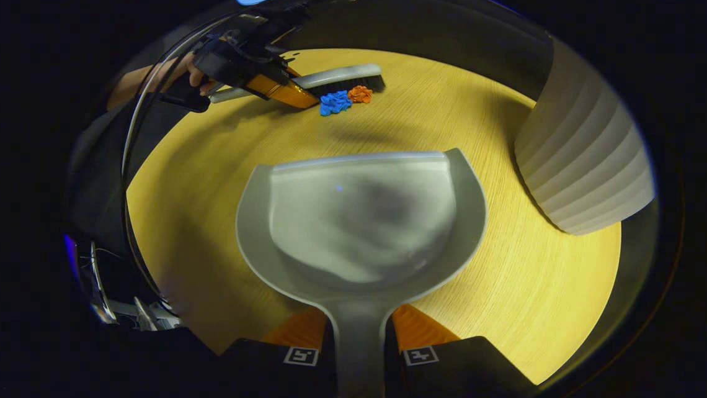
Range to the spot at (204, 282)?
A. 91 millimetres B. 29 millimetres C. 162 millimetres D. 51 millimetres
C. 162 millimetres

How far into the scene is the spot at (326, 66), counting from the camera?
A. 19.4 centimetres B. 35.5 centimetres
B. 35.5 centimetres

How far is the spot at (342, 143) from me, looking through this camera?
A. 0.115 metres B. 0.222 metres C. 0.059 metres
B. 0.222 metres

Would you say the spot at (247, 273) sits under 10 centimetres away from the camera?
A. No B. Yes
A. No

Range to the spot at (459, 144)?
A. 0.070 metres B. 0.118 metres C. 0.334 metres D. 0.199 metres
D. 0.199 metres

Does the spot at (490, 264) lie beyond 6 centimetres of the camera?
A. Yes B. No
A. Yes

